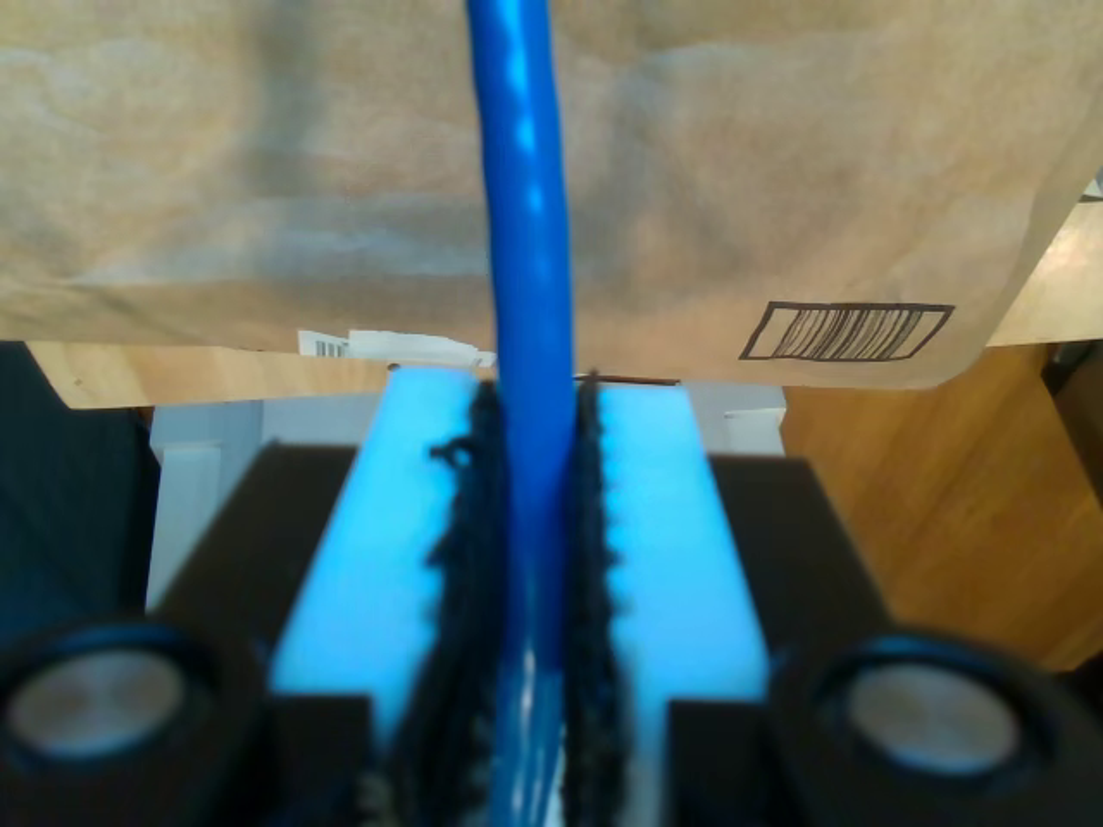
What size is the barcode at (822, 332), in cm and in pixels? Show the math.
Real size ≈ 7.1 cm
Opposite edges: (754, 331), (936, 334)
Size in pixels = √((936 - 754)² + (334 - 331)²) = 182 px
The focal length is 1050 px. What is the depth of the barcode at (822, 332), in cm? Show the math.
Depth = focal length × real size / size in pixels = 1050 × 7.1 / 182 = 41.0 cm
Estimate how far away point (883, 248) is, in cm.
37.1
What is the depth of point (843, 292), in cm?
38.1
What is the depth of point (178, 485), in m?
1.695
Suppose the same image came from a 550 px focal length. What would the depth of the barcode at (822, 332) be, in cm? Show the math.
Depth = focal length × real size / size in pixels = 550 × 7.1 / 182 = 21.5 cm
